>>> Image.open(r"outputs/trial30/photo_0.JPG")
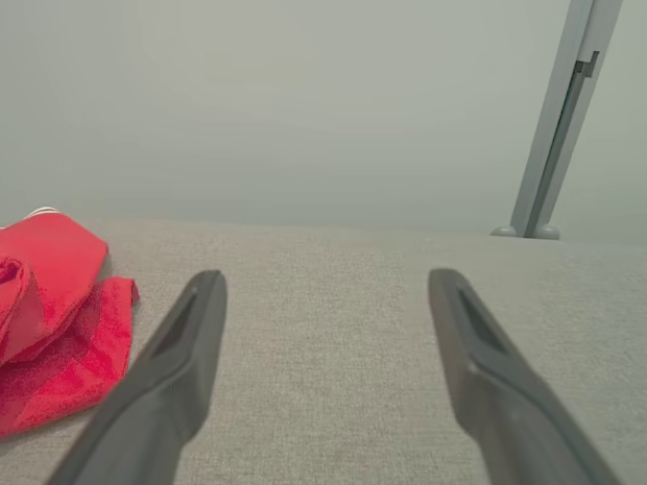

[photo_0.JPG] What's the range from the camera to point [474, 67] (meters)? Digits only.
0.681
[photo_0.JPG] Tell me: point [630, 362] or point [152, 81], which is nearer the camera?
point [630, 362]
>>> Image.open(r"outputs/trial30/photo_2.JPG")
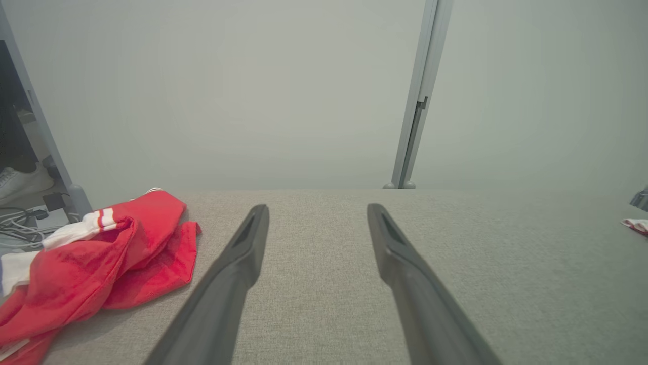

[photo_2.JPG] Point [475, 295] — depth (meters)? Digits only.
0.259
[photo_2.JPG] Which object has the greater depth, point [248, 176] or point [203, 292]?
point [248, 176]
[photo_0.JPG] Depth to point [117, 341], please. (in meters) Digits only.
0.305
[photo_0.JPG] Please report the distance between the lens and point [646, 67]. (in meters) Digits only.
0.685
